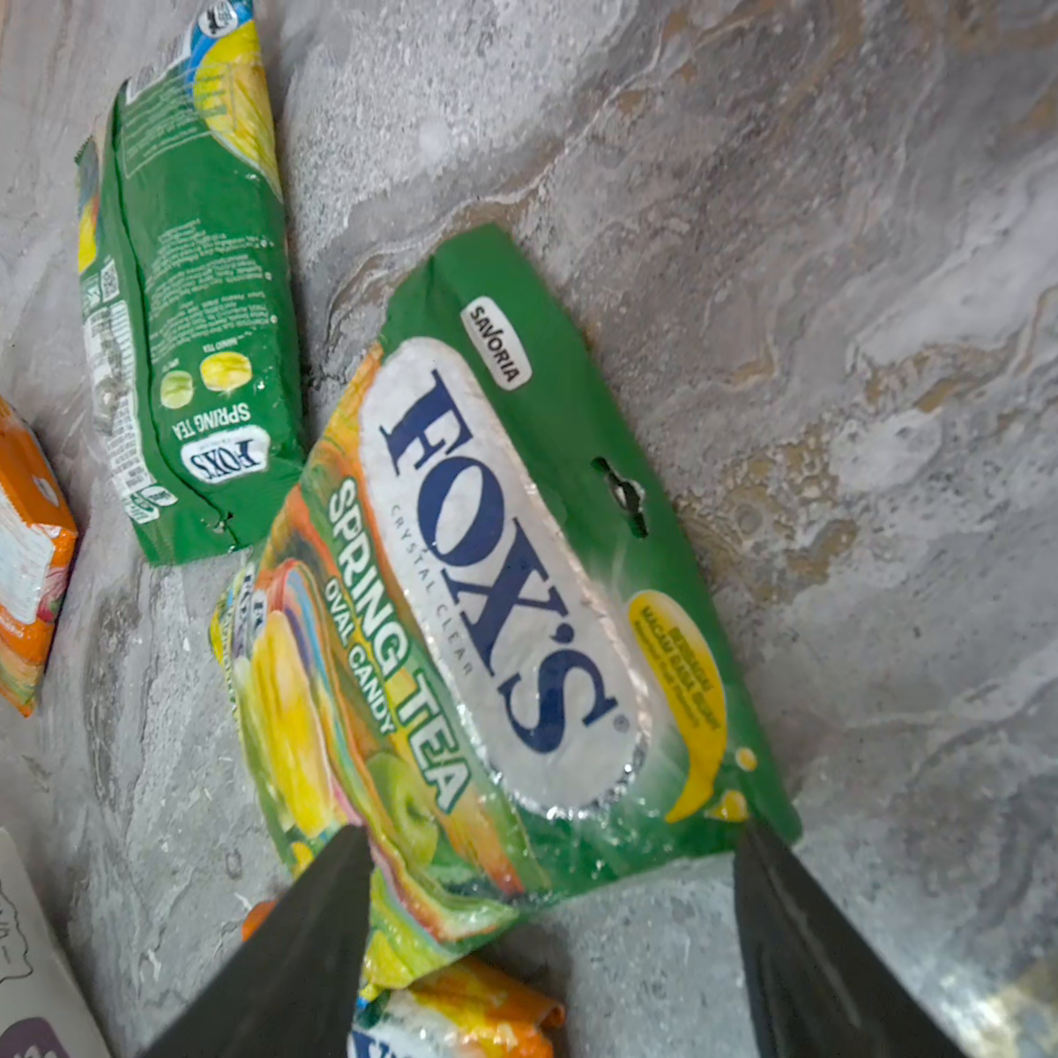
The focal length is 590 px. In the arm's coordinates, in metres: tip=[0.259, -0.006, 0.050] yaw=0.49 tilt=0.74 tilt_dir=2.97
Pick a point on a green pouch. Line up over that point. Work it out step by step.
Green pouch: pixel (182, 218)
Where the gripper would land: (597, 829)
Error right in the image ≈ -0.156 m
Error up in the image ≈ 0.137 m
Image right, in the arm's axes = (cos(yaw), sin(yaw)) = (cos(0.49), sin(0.49)) = (0.882, 0.471)
Image up, in the arm's axes = (-sin(yaw), cos(yaw)) = (-0.471, 0.882)
Move = error right × image right + error up × image up = -0.156 × (0.882, 0.471) + 0.137 × (-0.471, 0.882) = (-0.202, 0.047) m
Goal = tip + move = (0.259, -0.006) + (-0.202, 0.047) = (0.057, 0.041) m
Length of the move = √((-0.202)² + 0.047²) = 0.207 m
Lined up to begin with (within 0.02 m)? 0.207 ≥ 0.02, so no
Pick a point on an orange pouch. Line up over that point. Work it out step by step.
Orange pouch: pixel (1, 523)
Where the gripper would land: (597, 829)
Error right in the image ≈ -0.359 m
Error up in the image ≈ 0.039 m
Image right, in the arm's axes = (cos(yaw), sin(yaw)) = (cos(0.49), sin(0.49)) = (0.882, 0.471)
Image up, in the arm's axes = (-sin(yaw), cos(yaw)) = (-0.471, 0.882)
Move = error right × image right + error up × image up = -0.359 × (0.882, 0.471) + 0.039 × (-0.471, 0.882) = (-0.335, -0.135) m
Goal = tip + move = (0.259, -0.006) + (-0.335, -0.135) = (-0.076, -0.141) m
Length of the move = √((-0.335)² + (-0.135)²) = 0.361 m
Lined up to begin with (within 0.02 m)? 0.361 ≥ 0.02, so no
